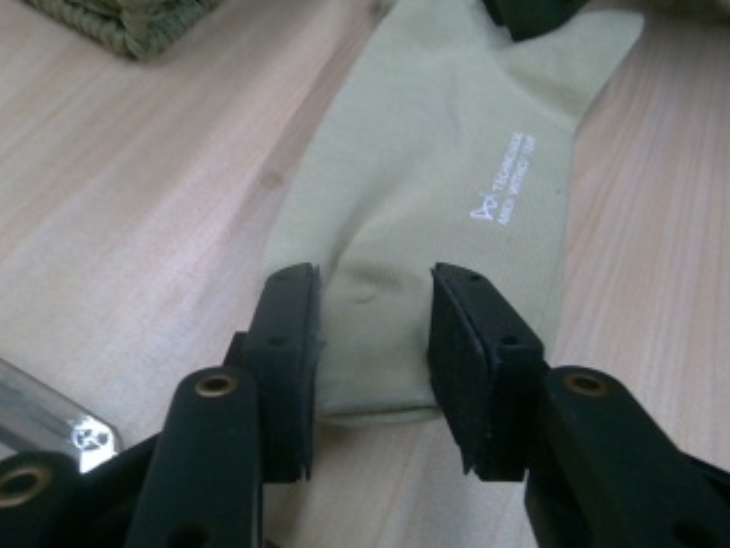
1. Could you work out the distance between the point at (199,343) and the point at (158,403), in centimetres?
The direct distance between the point at (199,343) and the point at (158,403) works out to 1.5 centimetres.
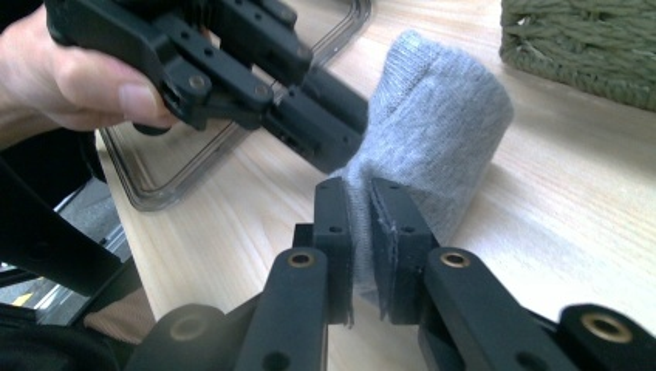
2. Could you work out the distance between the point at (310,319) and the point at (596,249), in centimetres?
The direct distance between the point at (310,319) and the point at (596,249) works out to 10.3 centimetres.
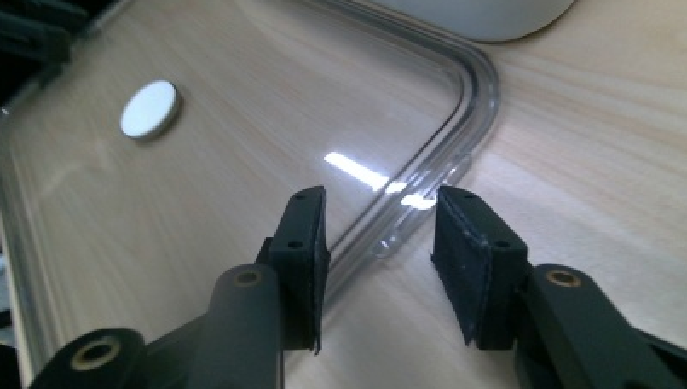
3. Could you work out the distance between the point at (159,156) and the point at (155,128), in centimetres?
The direct distance between the point at (159,156) and the point at (155,128) works out to 1.5 centimetres.
